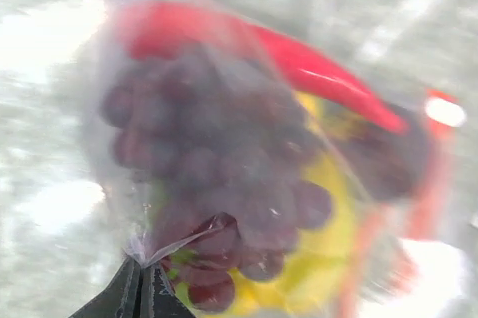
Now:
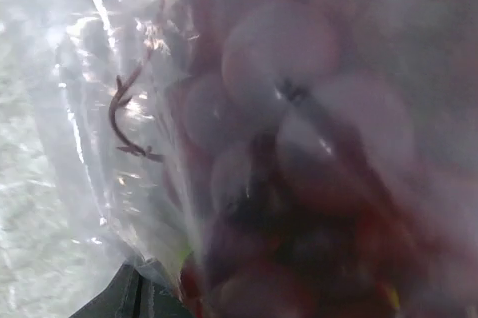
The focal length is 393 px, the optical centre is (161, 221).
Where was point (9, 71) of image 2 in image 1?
[41, 137]
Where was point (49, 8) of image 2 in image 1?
[70, 108]
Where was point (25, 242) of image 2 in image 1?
[25, 249]
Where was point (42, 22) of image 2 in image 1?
[65, 114]
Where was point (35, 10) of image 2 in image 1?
[63, 108]
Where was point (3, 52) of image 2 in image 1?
[40, 127]
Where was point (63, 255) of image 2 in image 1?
[50, 258]
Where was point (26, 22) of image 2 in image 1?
[57, 113]
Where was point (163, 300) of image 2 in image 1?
on the gripper
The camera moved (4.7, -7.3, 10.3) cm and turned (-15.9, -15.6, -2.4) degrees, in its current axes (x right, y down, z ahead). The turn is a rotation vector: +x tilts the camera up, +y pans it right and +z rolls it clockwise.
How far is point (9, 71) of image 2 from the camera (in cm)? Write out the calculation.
Match in image 1: (41, 137)
Lens distortion: small
With the camera's turn undone = (41, 137) rotated by (15.9, 15.6, 2.4) degrees = (152, 16)
Disparity in x = 152 - 9 = 143 px
Pixels from centre = 152 - 161 = -9 px
Depth = (focal length * move right - pixels from centre * move ahead) / disparity = (393 * 4.7 - (-9) * 10.3) / 143 = (1847.1 - (-92.7)) / 143 = 1939.8 / 143 = 13.6 cm
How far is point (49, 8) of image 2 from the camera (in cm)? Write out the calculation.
Match in image 1: (70, 108)
Lens distortion: small
With the camera's turn undone = (70, 108) rotated by (15.9, 15.6, 2.4) degrees = (182, -22)
Disparity in x = 182 - 49 = 133 px
Pixels from centre = 182 - 161 = 21 px
Depth = (focal length * move right - pixels from centre * move ahead) / disparity = (393 * 4.7 - 21 * 10.3) / 133 = (1847.1 - 216.3) / 133 = 1630.8 / 133 = 12.3 cm
